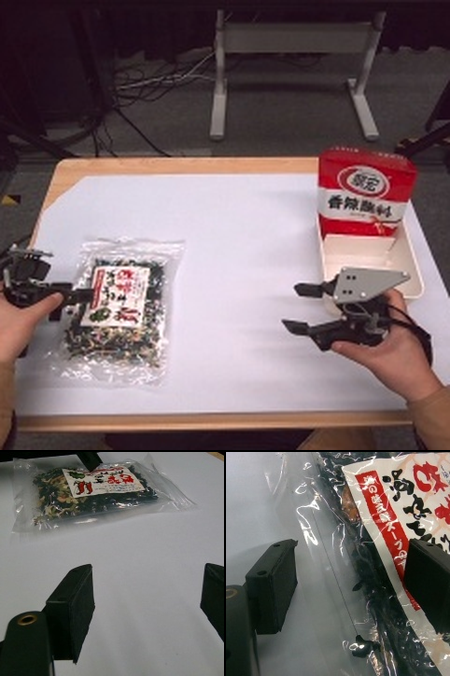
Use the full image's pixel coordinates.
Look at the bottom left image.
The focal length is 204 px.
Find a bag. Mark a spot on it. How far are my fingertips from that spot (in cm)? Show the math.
Where the fingertips would meet: at (146, 575), depth ≈ 11.2 cm
Bag: at (96, 484), depth ≈ 33.3 cm
Forward = object depth - fingertip depth = 33.3 - 11.2 = 22.1 cm
Right of the fingertips ≈ -6.4 cm
Down from the fingertips ≈ -13.8 cm
Distance = √(forward² + right² + down²) = √(22.1² + (-6.4)² + (-13.8)²) = 26.8 cm
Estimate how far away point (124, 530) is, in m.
0.290
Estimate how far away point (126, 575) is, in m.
0.235
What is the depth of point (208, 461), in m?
0.475
